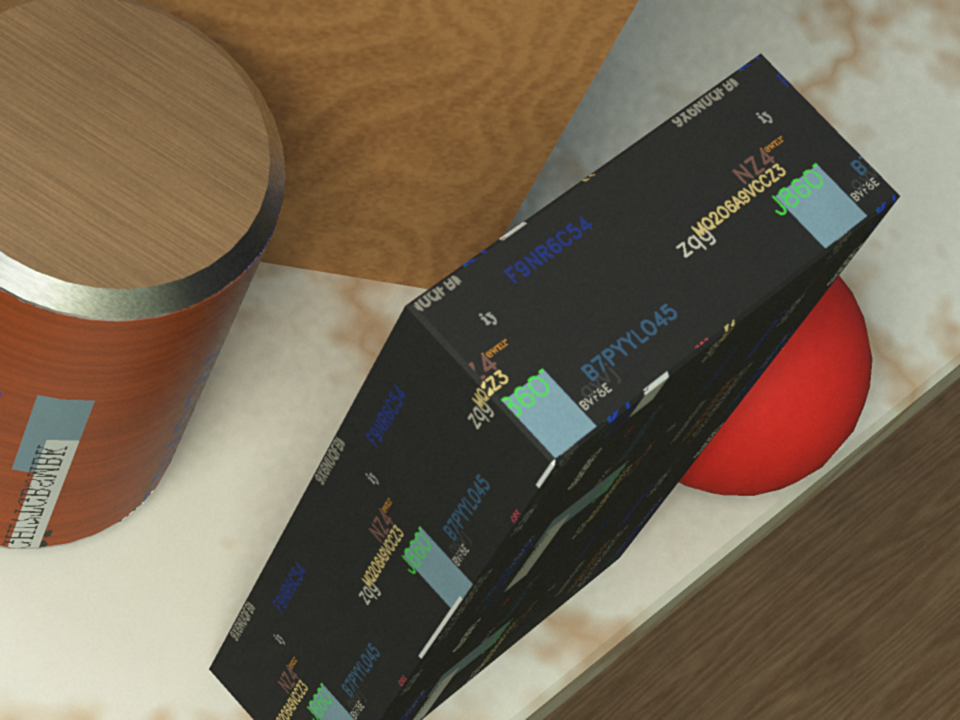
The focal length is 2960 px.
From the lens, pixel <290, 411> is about 676mm away.
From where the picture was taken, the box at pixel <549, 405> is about 503mm away.
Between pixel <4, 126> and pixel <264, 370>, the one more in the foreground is pixel <4, 126>.
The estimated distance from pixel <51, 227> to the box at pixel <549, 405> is 109mm.
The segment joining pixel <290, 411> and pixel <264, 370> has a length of 12mm.
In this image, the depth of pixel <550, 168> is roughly 731mm.
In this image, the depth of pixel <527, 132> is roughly 646mm.
